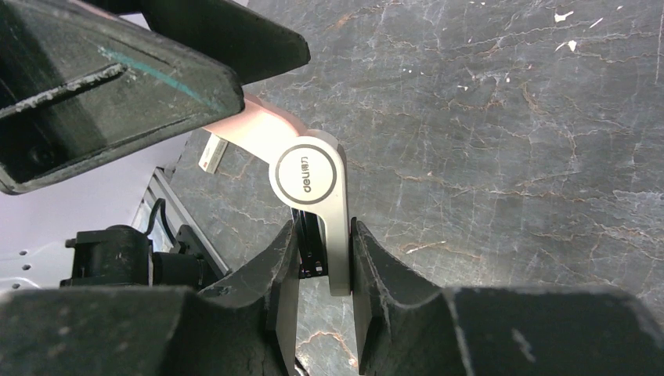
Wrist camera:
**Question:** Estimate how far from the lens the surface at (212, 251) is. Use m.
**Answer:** Approximately 0.464 m

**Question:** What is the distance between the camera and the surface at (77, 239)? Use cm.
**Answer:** Approximately 35.2 cm

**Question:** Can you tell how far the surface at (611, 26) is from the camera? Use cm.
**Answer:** Approximately 21.5 cm

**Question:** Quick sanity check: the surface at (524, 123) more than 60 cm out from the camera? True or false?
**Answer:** False

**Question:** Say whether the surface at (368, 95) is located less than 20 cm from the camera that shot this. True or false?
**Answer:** False

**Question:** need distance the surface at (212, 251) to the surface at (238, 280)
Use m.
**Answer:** Approximately 0.411 m

